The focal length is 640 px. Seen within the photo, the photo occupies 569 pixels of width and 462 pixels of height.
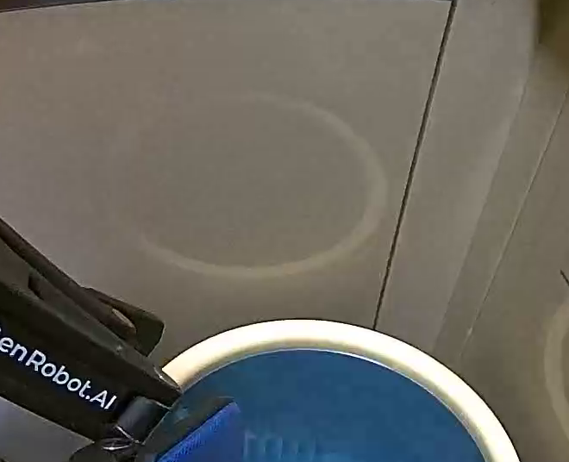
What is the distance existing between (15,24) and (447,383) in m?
0.378

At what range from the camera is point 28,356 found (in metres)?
0.110

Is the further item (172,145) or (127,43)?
(172,145)

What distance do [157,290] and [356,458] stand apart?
255 mm

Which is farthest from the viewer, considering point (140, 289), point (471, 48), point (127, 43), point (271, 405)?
point (271, 405)

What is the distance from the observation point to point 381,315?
1.832 ft

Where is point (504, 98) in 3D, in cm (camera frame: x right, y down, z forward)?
(14.8, -9.2, 41.9)

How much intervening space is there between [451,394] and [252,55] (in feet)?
0.911

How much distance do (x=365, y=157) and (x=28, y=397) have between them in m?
0.344

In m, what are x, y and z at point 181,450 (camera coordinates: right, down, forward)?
(-0.018, 0.036, 0.103)

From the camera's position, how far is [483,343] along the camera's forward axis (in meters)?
0.514

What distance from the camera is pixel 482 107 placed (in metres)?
0.421

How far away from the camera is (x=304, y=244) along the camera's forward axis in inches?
18.83

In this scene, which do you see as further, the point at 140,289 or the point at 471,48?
the point at 140,289

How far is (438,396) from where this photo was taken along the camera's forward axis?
463 millimetres

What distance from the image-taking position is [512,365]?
0.468m

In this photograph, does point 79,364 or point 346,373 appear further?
point 346,373

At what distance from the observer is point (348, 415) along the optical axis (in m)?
0.545

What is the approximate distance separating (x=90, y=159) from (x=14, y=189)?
0.178ft

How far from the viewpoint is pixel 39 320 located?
0.107 meters

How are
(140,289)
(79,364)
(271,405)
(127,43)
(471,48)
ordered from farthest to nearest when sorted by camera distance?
(271,405), (140,289), (471,48), (127,43), (79,364)

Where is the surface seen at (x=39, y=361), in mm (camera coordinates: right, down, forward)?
(-46, 23, 112)

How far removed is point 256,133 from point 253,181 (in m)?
0.038
